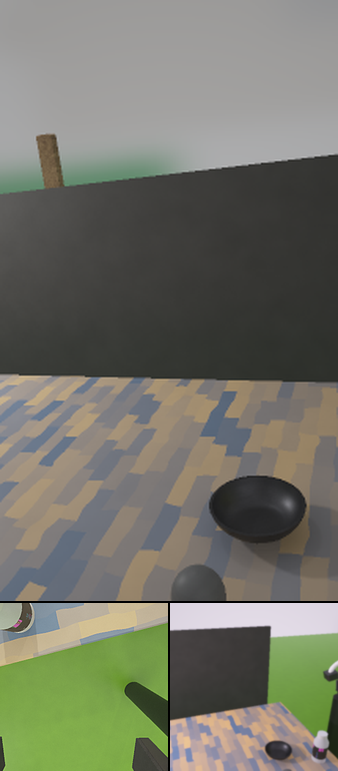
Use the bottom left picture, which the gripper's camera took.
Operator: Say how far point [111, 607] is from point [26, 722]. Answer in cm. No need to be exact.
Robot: 86 centimetres
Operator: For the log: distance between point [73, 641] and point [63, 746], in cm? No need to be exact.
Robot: 87 centimetres
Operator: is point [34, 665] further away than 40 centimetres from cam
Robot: Yes
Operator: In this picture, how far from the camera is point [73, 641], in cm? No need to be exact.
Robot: 24 centimetres
